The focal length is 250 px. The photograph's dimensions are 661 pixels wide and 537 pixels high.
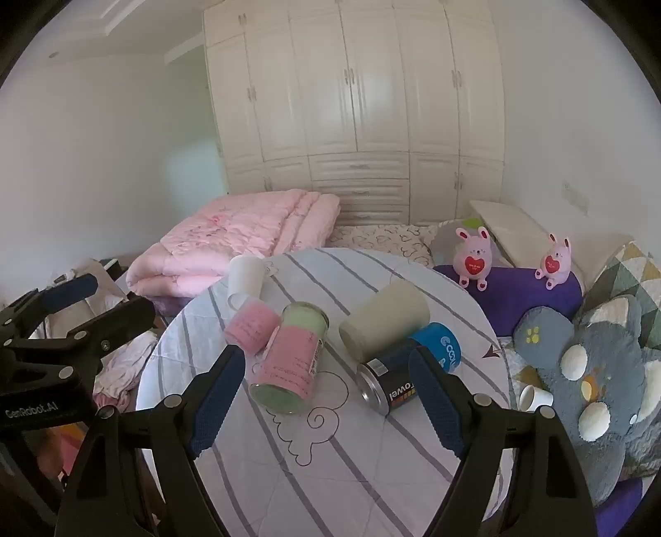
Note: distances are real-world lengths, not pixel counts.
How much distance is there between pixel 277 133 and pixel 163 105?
62.54 inches

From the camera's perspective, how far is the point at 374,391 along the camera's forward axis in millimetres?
231

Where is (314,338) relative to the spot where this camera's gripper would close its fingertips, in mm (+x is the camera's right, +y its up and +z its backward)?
(-14, -28, -165)

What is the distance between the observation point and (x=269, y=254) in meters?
1.014

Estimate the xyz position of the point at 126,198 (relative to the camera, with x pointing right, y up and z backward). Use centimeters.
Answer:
(-194.9, 82.7, -182.8)

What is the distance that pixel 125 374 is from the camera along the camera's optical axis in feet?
2.008

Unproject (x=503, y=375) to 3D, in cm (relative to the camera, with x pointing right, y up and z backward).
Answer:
(23.4, -12.2, -25.9)

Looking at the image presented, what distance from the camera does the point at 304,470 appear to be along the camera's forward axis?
20.9cm

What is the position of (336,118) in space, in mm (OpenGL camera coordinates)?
(84, 1245, -1646)

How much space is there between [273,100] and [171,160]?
4.770 ft

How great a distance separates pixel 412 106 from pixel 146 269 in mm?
1998

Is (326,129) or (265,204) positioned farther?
(326,129)

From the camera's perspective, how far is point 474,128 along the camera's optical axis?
4.638ft

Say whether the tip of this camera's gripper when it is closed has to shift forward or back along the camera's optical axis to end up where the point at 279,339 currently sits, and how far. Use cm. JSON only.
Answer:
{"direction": "forward", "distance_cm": 15.6}

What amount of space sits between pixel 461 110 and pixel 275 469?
2145mm

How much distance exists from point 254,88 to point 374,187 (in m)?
1.312

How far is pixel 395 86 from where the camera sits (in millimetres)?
1397

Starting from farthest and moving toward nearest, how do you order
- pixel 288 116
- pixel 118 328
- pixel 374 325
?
pixel 288 116 > pixel 374 325 > pixel 118 328

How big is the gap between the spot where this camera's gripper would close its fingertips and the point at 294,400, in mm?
146

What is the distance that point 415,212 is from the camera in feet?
6.351

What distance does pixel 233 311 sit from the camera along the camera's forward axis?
0.432m

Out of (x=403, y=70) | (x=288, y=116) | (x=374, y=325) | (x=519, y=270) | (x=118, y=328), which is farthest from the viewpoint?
(x=288, y=116)

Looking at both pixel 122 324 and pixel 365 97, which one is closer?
pixel 122 324

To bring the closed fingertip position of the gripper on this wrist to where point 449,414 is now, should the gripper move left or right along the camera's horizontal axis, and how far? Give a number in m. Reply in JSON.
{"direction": "right", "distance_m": 0.040}

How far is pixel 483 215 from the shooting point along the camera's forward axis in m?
1.244

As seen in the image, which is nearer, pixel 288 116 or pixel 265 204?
pixel 265 204

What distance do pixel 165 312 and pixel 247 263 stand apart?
1.045 m
